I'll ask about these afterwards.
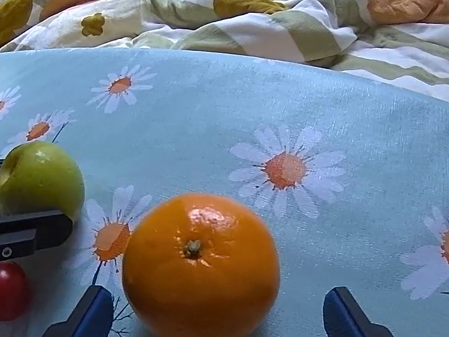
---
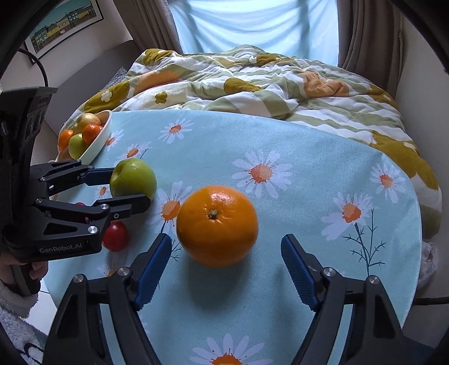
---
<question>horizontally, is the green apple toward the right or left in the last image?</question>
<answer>left</answer>
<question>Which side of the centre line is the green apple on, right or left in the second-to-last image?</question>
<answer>left</answer>
